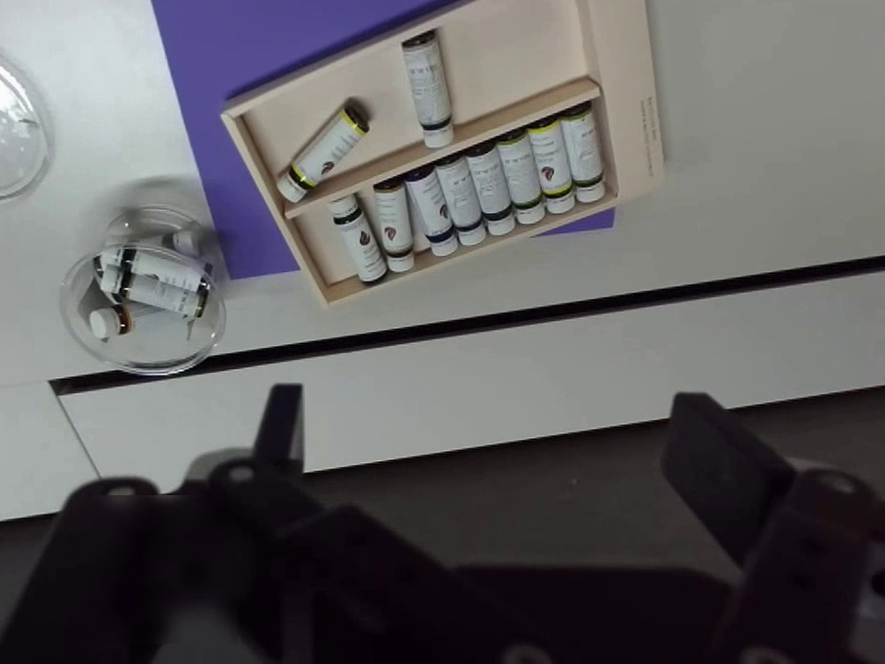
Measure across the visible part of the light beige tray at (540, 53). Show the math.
True span ≈ 28.7 cm
Edges: (265, 201), (651, 64)
Apparent span = √((651 − 265)² + (201 − 64)²) = 410 px
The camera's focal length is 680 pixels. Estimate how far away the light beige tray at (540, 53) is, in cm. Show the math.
Distance from the camera = focal length × true span ÷ apparent span = 680 × 28.7 ÷ 410 = 47.6 cm
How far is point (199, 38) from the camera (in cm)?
45.4
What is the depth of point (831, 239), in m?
0.610
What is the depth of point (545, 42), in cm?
47.4
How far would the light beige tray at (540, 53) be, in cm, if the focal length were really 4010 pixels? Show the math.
Distance from the camera = focal length × true span ÷ apparent span = 4010 × 28.7 ÷ 410 = 280.7 cm
